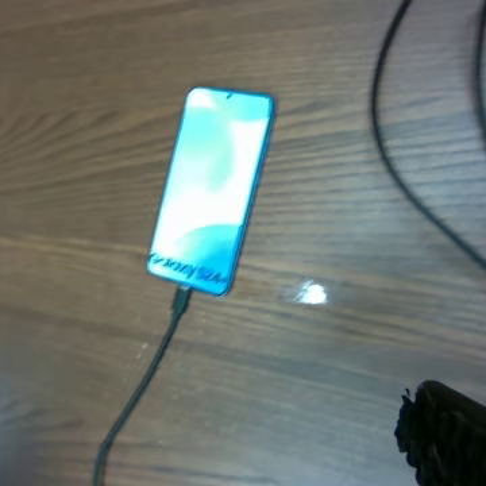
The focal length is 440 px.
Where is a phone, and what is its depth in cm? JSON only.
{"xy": [224, 128], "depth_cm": 34.1}
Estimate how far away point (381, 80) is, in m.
0.304
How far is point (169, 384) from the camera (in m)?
0.364
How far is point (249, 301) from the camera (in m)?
0.339
